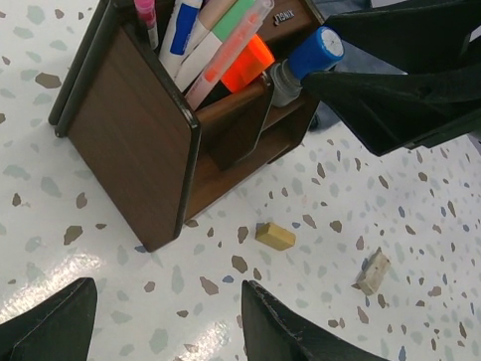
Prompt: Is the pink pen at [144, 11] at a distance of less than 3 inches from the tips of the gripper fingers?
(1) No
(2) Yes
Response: 1

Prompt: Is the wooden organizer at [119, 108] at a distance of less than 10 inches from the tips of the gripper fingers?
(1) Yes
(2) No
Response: 1

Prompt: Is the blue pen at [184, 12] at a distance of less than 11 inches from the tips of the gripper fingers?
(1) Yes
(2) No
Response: 1

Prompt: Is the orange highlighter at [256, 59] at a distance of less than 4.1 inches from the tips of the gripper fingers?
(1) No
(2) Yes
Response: 1

